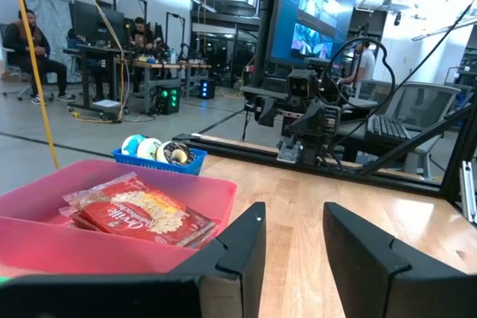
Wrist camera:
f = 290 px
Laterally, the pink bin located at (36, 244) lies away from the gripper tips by 25 centimetres left.
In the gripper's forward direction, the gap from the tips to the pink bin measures 15 centimetres.
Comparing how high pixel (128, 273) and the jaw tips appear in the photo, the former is lower.
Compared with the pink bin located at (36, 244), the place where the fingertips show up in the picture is higher.
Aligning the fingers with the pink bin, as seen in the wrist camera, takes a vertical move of 12 centimetres down.
